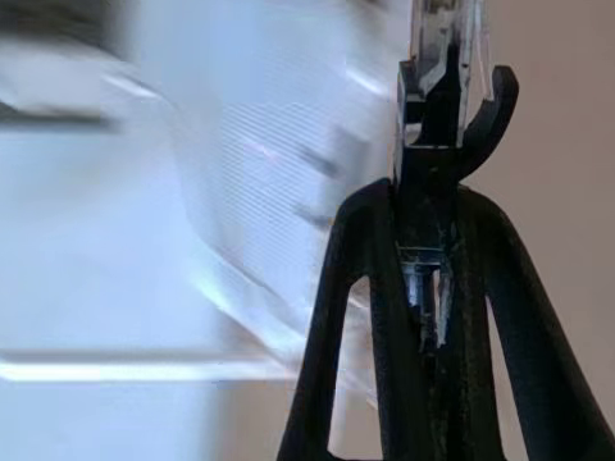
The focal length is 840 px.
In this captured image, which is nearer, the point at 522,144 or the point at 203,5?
the point at 522,144

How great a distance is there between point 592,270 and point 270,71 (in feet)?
0.64

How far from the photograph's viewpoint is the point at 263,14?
1.430 ft

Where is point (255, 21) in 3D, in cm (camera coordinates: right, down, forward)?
(-2.7, -11.0, 44.2)

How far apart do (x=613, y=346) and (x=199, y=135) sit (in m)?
0.27

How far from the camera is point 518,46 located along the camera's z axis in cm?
35.9

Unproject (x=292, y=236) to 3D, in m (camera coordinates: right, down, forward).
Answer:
(-0.007, 0.003, 0.442)

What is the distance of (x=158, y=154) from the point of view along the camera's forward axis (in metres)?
0.51

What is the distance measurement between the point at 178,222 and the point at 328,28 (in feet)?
0.59

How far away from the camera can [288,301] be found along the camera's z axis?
0.45 meters

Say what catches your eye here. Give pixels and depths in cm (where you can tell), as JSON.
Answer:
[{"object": "blurred router", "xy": [268, 145], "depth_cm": 44.7}, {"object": "plug", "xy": [447, 17]}]

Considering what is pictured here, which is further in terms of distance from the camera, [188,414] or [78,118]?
[188,414]

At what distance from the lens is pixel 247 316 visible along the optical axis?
0.48 m

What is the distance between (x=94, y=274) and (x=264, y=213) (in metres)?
0.12

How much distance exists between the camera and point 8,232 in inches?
18.70

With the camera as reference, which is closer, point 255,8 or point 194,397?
point 255,8

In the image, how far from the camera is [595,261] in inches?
13.44

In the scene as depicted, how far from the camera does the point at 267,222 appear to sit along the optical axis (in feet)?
1.50
